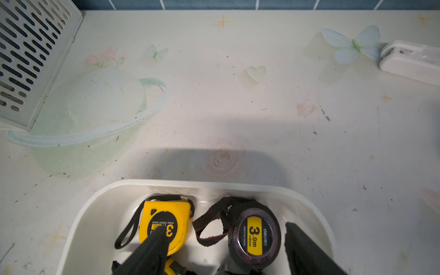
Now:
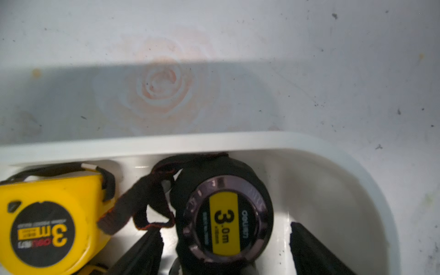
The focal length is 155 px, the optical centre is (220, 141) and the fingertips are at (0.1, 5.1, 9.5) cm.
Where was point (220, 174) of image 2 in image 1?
[253, 207]
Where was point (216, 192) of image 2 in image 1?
[251, 216]
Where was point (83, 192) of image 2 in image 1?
[184, 209]
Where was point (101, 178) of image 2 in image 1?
[190, 204]
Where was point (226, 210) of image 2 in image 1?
[255, 227]
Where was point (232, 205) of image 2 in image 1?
[258, 224]
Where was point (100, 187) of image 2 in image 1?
[190, 209]
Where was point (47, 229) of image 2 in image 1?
[164, 226]
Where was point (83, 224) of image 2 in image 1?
[181, 226]
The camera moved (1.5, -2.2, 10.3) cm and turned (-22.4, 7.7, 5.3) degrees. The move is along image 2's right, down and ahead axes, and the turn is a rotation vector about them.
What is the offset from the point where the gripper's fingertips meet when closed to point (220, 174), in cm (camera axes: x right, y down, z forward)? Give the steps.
In image 1: (253, 207)
Lens distortion: small, but non-square pixels can throw off triangulation
Depth by eye: about 8.1 cm
Right of the camera = (x - centre x) * depth / focal length = (220 - 220) * 8.1 / 155 = 0.0 cm
Down from the camera = (y - centre y) * depth / focal length = (174 - 141) * 8.1 / 155 = 1.7 cm
From the fingertips = (right, down, depth) - fingertips = (0.0, 1.7, 8.1) - (0.1, 5.1, 9.5) = (-0.1, -3.4, -1.4) cm
Between the fingers? no
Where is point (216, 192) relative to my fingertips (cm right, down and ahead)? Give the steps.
In image 1: (251, 216)
Lens distortion: small, but non-square pixels can throw off triangulation
Depth by eye: about 8.1 cm
Right of the camera: about -0.2 cm
Down from the camera: about 2.5 cm
From the fingertips = (right, down, depth) - fingertips = (-0.2, 2.5, 8.1) - (0.1, 5.1, 9.5) = (-0.3, -2.6, -1.4) cm
Between the fingers? no
